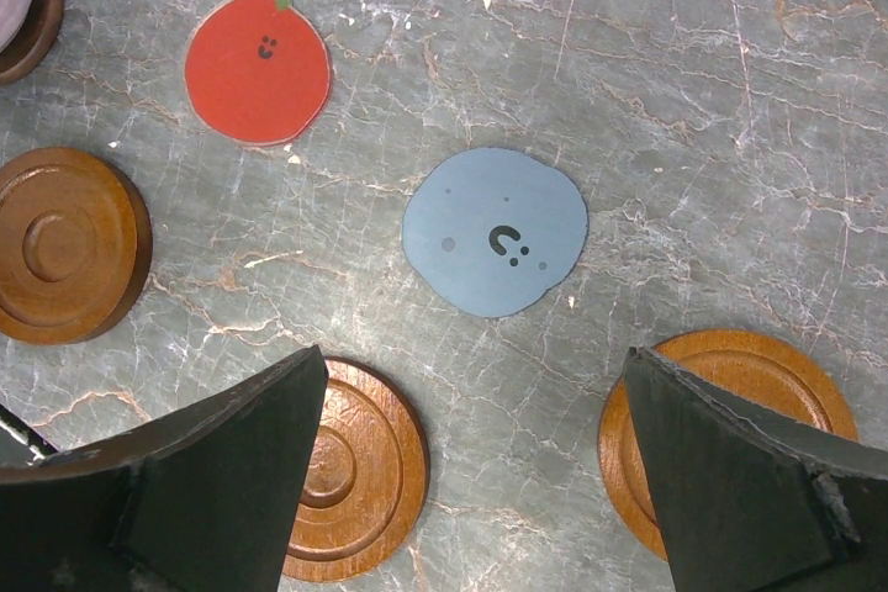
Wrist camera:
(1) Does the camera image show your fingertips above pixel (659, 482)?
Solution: yes
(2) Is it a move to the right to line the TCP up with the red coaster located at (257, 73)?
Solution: no
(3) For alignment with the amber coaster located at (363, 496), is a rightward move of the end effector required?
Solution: no
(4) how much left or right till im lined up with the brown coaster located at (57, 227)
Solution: left by 23.3 cm
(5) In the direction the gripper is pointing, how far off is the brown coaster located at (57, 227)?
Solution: approximately 13.4 cm
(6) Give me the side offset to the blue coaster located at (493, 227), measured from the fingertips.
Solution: right by 0.9 cm
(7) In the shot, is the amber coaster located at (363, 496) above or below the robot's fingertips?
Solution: below
